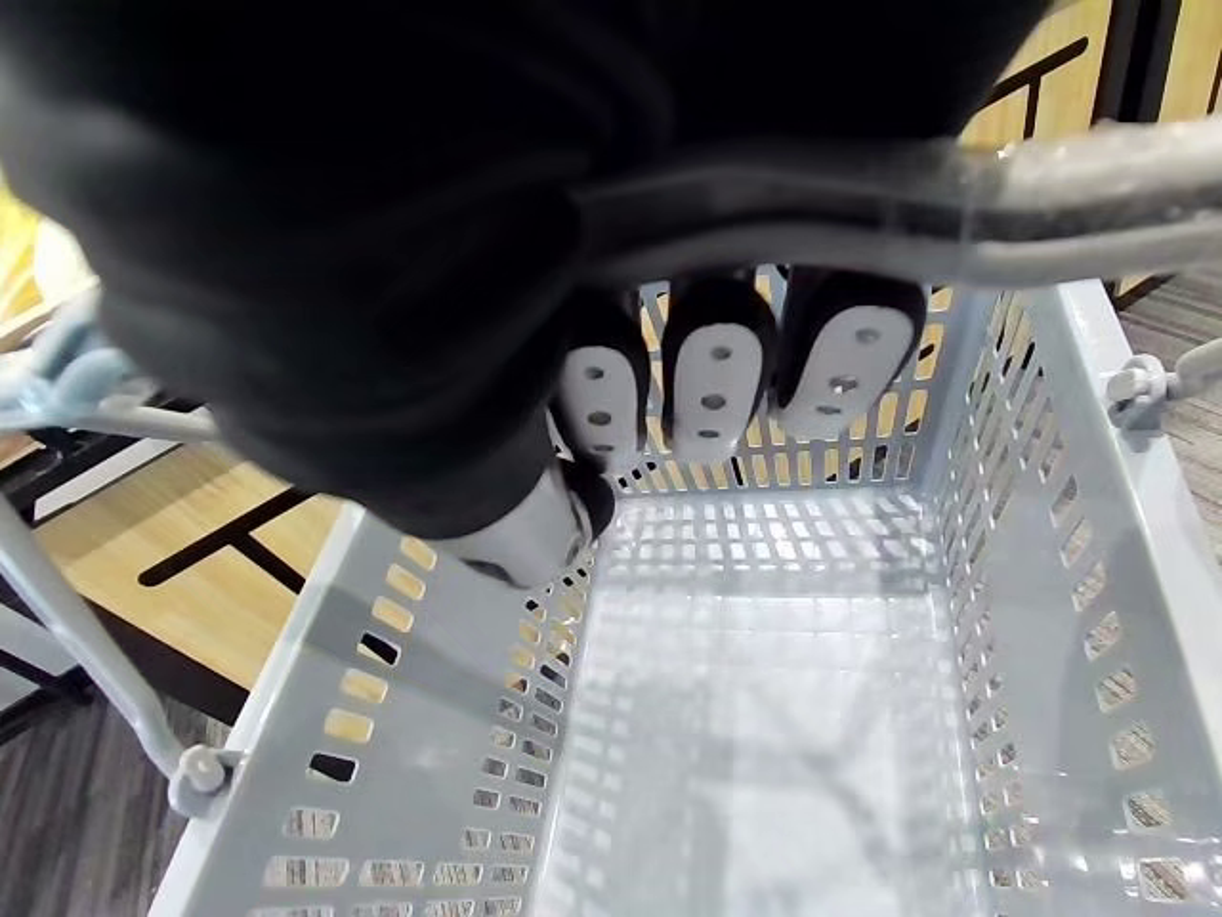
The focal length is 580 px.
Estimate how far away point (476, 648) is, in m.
0.27
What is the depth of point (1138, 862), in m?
0.12
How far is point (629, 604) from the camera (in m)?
0.38
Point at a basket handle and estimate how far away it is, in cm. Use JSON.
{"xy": [1108, 182], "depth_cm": 5.7}
